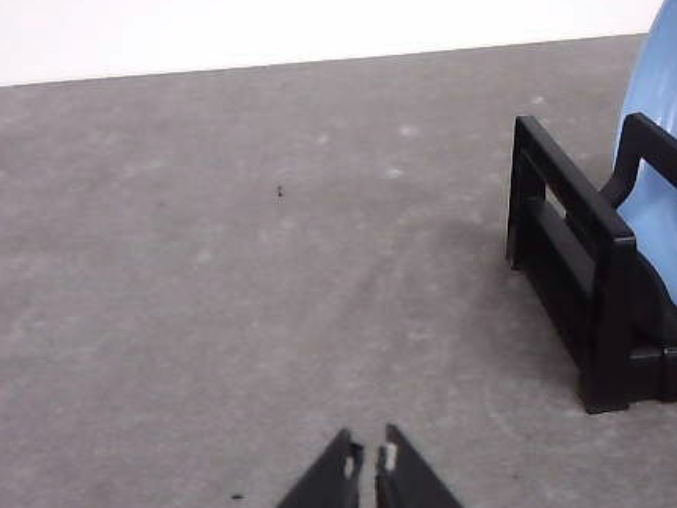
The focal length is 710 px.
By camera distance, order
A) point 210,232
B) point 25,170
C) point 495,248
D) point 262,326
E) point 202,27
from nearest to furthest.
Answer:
point 262,326 < point 495,248 < point 210,232 < point 25,170 < point 202,27

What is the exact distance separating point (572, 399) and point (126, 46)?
0.576m

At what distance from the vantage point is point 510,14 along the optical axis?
2.284 feet

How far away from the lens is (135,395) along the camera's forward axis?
31.2 cm

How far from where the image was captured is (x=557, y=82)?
60.5 cm

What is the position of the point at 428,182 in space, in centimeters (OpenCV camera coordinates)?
(5.9, -4.7, 46.5)

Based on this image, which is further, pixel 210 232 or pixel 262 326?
pixel 210 232

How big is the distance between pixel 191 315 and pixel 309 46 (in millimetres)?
422

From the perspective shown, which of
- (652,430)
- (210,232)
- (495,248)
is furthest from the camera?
(210,232)

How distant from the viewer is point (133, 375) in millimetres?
324

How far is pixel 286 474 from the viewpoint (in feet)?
0.873

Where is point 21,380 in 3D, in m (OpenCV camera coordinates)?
(-0.143, 0.057, 0.328)

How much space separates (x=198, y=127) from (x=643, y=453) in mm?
433

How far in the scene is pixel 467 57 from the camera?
2.241 ft

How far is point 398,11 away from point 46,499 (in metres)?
0.560

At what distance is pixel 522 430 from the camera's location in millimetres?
273

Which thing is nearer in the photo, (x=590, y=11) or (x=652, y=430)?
(x=652, y=430)

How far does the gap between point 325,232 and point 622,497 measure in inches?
9.05

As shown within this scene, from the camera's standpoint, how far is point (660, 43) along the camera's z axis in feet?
1.177

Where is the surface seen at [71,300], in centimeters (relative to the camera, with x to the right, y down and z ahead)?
(-14.0, 2.5, 38.1)

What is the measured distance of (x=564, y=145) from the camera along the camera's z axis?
49.5 centimetres

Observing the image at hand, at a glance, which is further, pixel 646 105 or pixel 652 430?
pixel 646 105

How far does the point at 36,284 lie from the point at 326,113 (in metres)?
0.278
